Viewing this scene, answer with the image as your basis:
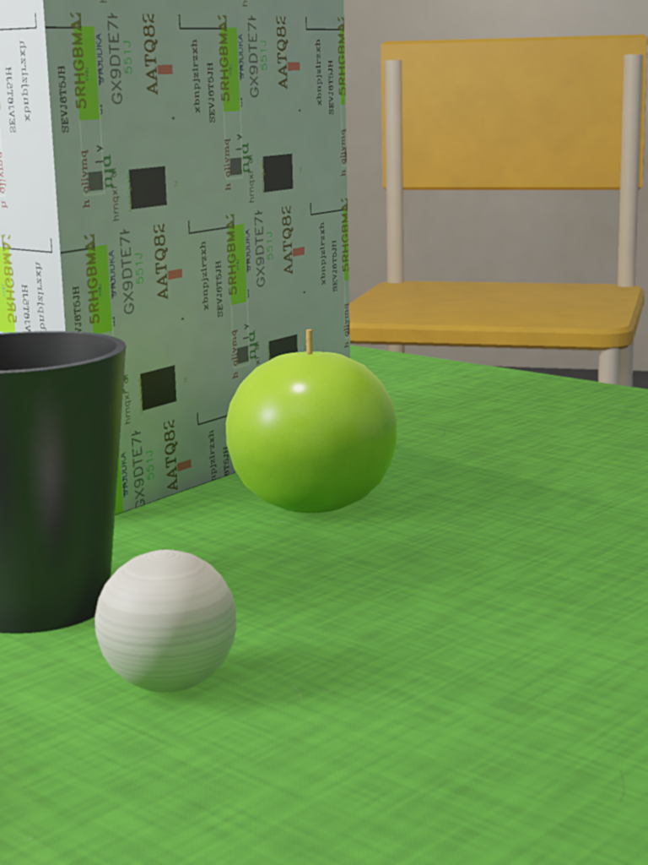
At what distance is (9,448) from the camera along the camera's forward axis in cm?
46.3

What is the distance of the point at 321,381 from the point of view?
1.908 feet

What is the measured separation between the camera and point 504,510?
0.608 m

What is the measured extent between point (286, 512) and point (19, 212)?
166mm

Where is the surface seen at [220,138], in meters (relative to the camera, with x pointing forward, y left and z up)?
(0.633, 0.046, 0.130)

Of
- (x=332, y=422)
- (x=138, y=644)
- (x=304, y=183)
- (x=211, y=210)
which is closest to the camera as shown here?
(x=138, y=644)

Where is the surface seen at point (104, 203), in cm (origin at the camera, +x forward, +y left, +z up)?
(58.4, 8.9, 9.3)

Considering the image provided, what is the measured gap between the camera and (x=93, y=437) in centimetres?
47.6

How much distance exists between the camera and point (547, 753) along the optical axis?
39.5 centimetres

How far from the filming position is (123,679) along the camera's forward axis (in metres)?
0.449

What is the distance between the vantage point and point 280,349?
686 mm

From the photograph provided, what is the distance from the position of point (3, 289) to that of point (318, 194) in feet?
0.567

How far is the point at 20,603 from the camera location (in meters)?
0.483

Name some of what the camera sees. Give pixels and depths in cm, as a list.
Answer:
- ball (165, 621): 41.7 cm

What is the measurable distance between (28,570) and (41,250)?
0.153m

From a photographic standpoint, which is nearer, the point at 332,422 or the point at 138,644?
the point at 138,644

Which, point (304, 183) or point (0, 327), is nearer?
point (0, 327)

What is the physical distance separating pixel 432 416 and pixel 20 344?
0.302m
